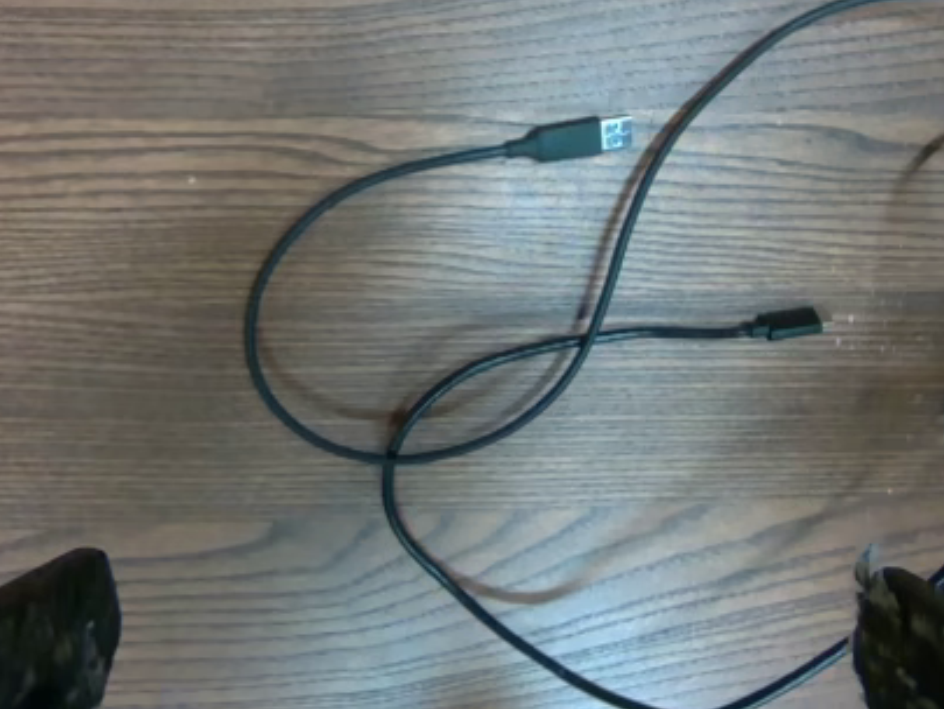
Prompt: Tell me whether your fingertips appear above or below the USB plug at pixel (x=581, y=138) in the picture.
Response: Below

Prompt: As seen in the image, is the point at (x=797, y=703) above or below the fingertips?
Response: Below

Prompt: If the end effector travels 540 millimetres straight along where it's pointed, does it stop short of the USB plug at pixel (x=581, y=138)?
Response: No

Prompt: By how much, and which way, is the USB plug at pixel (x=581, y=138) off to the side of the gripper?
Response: 3.2 centimetres right

